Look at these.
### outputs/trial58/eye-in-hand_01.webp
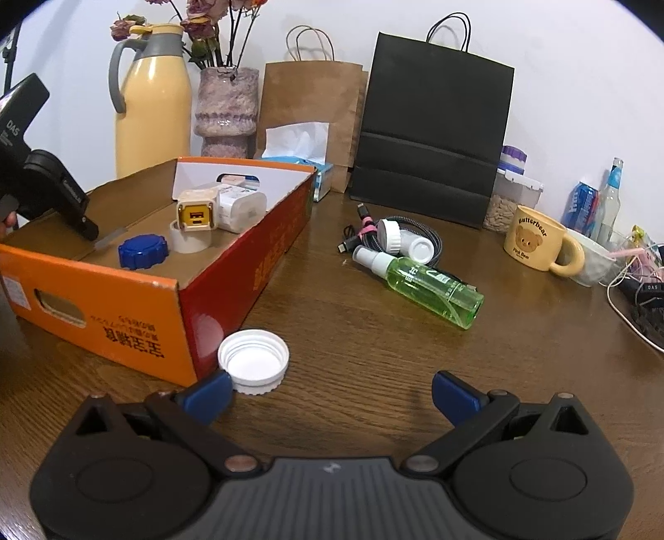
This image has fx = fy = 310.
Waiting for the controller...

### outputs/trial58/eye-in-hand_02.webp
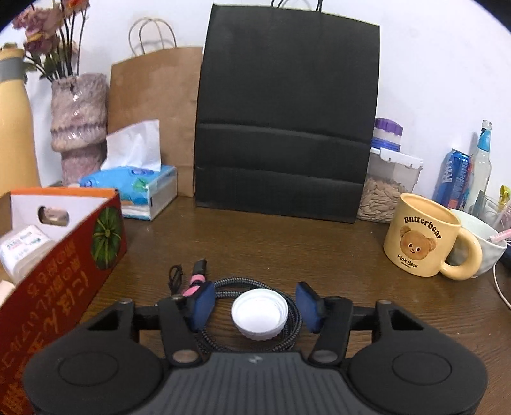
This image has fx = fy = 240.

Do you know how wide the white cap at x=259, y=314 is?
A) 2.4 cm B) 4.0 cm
B) 4.0 cm
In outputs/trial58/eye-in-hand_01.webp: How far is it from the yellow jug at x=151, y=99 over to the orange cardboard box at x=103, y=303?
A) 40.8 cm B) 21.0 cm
A) 40.8 cm
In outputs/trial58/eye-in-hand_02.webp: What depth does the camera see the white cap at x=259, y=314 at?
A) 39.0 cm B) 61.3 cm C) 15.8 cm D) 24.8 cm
C) 15.8 cm
